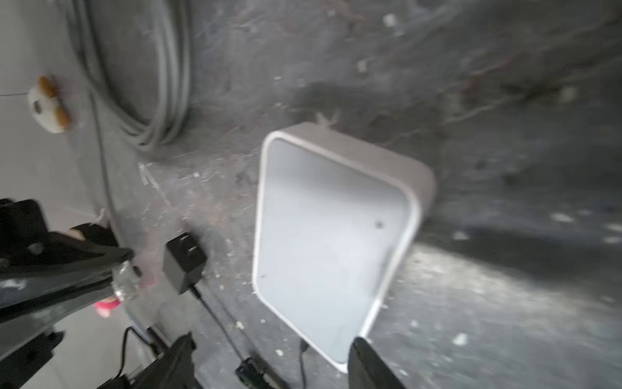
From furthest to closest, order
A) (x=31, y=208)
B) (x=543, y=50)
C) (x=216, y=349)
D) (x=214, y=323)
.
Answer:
(x=216, y=349) > (x=214, y=323) > (x=31, y=208) > (x=543, y=50)

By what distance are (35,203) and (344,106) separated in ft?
0.67

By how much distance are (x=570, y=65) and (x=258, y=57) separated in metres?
0.11

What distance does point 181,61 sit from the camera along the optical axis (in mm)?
168

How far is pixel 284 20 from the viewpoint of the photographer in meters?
0.12

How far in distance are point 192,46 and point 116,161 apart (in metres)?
0.24

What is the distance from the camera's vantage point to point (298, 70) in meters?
0.12

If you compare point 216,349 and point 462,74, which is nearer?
point 462,74

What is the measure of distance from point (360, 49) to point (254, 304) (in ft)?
0.62

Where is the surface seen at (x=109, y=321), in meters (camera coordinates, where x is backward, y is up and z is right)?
(-0.632, -0.322, -0.545)

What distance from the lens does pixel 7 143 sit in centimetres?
43.4

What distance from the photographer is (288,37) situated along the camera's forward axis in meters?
0.12

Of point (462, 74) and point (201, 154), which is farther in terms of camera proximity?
point (201, 154)

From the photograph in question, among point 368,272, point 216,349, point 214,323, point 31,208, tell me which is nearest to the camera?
point 368,272

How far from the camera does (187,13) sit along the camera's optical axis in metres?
0.15

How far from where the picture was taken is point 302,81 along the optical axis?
12.3 centimetres

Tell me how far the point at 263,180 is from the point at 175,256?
0.15 m

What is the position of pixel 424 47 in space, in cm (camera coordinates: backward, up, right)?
(-9.4, 4.5, 3.6)

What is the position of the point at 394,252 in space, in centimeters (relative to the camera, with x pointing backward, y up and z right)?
(-9.9, -1.9, 2.9)

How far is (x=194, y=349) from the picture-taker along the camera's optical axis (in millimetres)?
359

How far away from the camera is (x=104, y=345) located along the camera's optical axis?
629 millimetres

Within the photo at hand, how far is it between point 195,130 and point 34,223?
0.12m
